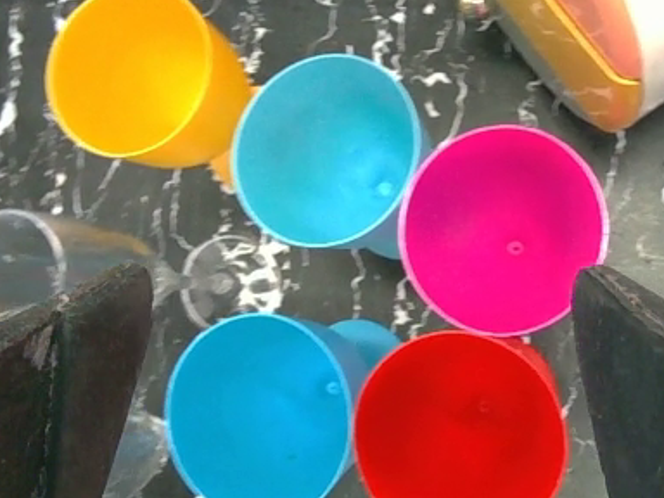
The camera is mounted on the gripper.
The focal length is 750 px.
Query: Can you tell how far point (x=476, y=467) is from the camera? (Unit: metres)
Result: ~0.355 metres
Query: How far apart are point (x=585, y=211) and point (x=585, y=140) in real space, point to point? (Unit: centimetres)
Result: ~15.2 centimetres
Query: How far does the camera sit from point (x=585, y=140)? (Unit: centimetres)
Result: ~44.4 centimetres
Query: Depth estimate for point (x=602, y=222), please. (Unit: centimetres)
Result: ~28.1 centimetres
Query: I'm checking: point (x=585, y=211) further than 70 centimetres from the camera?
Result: nope
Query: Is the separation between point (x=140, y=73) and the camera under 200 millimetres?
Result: nope
